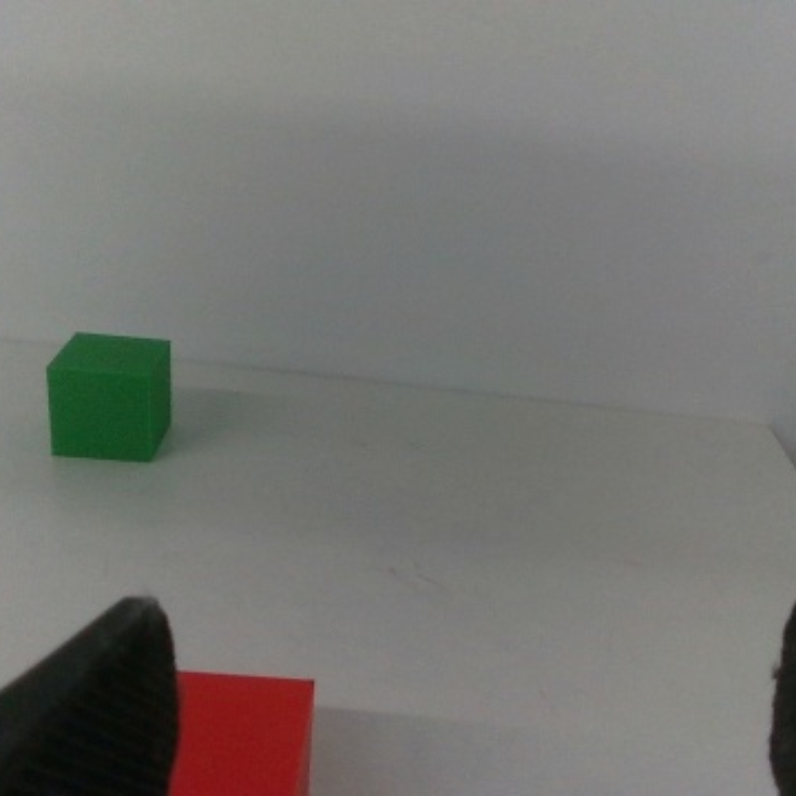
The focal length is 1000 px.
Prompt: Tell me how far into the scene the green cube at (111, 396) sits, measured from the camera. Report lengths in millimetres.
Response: 518

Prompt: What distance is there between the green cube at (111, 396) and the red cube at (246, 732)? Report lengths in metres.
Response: 0.275

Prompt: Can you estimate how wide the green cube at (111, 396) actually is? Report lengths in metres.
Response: 0.063

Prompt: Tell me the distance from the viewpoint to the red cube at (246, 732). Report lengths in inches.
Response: 11.3

